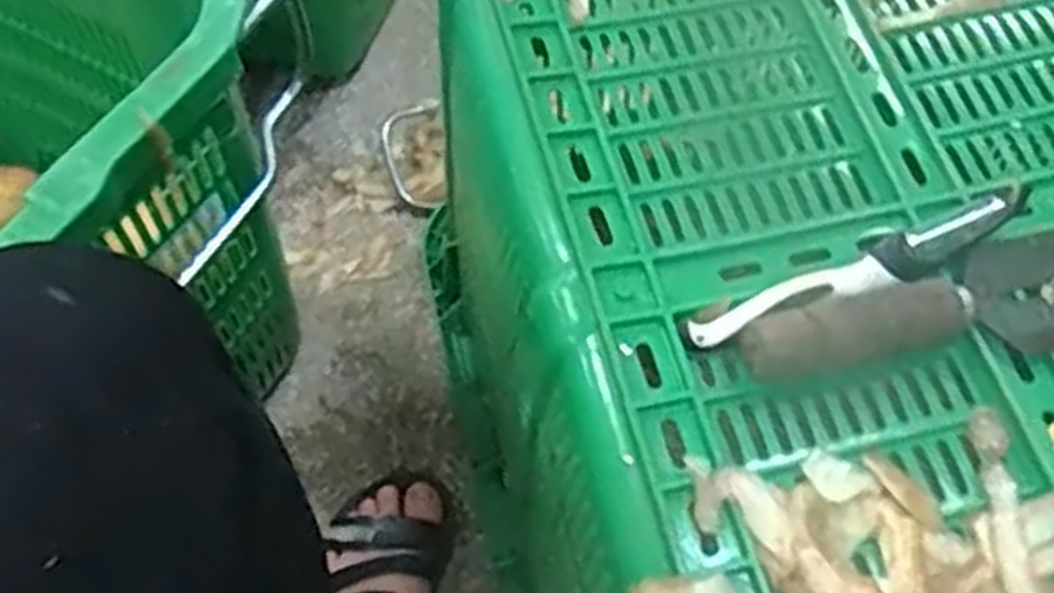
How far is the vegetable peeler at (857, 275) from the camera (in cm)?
47.7
